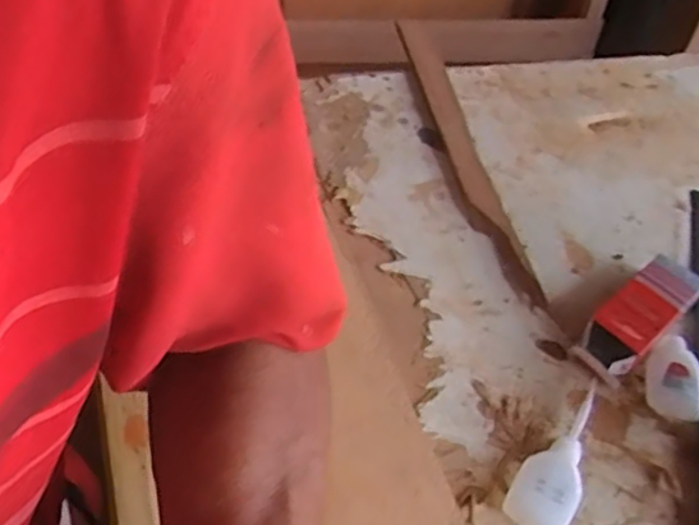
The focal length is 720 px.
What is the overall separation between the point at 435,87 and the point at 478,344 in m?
0.301

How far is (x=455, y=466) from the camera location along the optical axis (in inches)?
17.71

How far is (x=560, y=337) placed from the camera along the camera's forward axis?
53.1 centimetres

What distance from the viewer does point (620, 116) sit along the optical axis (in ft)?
2.384

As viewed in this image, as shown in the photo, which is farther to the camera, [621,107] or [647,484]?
[621,107]

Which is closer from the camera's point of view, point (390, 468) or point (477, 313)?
point (390, 468)

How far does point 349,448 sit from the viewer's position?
1.274ft

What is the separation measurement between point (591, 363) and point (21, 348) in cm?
40.2

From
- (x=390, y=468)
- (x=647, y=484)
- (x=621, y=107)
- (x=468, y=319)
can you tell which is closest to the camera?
(x=390, y=468)

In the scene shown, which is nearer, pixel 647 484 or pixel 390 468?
pixel 390 468

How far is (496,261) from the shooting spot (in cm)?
57.0

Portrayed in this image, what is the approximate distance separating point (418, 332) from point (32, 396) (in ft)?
1.073

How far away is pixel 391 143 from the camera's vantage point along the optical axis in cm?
65.3

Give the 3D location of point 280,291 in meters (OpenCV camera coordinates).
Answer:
(-0.027, 0.011, 0.277)

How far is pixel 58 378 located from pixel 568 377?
37.7cm

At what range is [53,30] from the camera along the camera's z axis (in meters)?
0.138

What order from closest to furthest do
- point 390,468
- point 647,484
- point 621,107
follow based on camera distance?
1. point 390,468
2. point 647,484
3. point 621,107

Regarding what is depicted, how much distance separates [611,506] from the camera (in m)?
0.455

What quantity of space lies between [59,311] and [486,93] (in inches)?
22.92

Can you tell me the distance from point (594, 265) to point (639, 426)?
0.136m

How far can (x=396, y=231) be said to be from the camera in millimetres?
572

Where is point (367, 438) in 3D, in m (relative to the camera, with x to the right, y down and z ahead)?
(0.008, 0.095, 0.397)

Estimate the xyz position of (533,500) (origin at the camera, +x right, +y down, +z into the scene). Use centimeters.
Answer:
(10.3, 13.5, 43.1)
